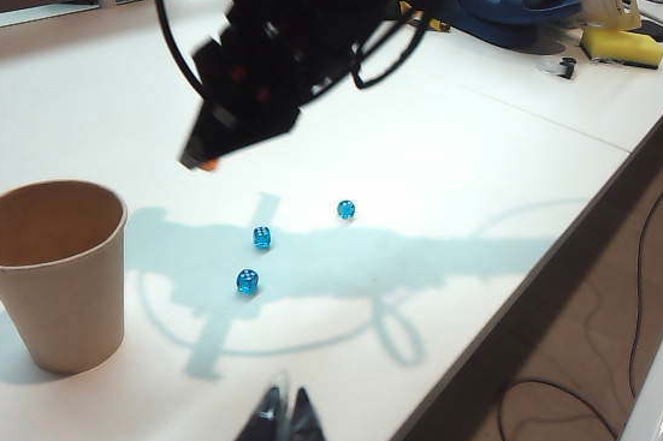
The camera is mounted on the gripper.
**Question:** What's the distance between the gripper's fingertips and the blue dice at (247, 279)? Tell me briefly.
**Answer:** Estimated at 29 cm.

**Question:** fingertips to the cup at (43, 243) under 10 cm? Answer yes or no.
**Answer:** no

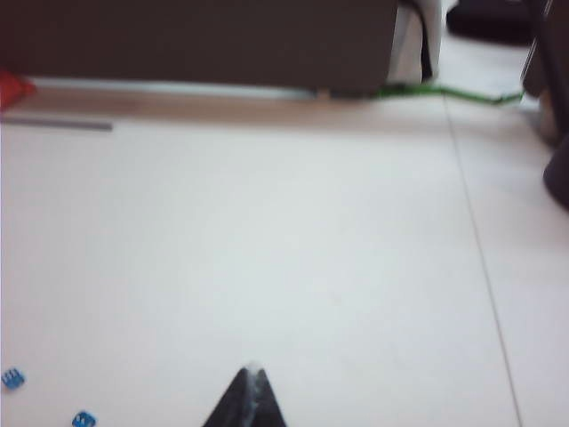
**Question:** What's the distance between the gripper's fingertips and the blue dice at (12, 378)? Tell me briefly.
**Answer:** Estimated at 33 cm.

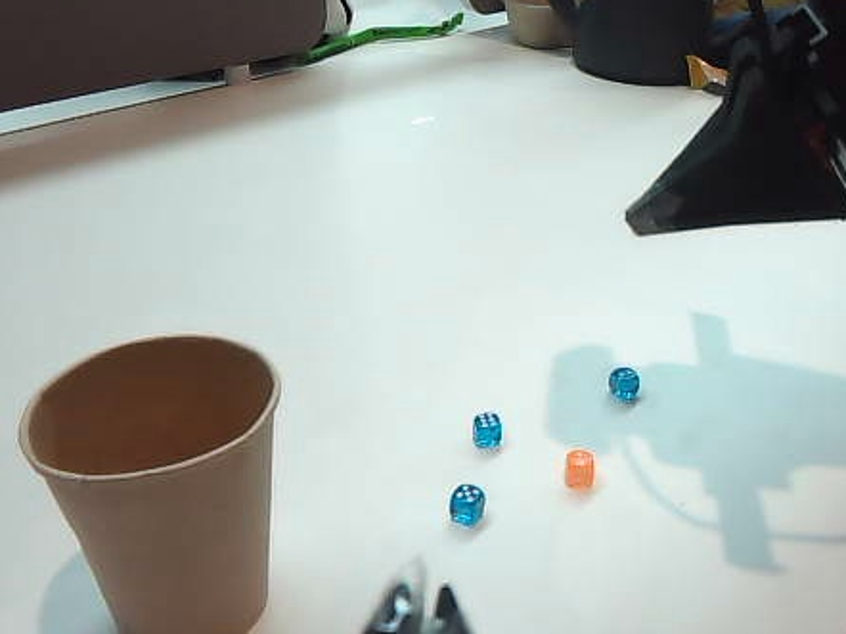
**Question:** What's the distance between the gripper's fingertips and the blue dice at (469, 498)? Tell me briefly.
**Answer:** Estimated at 27 cm.

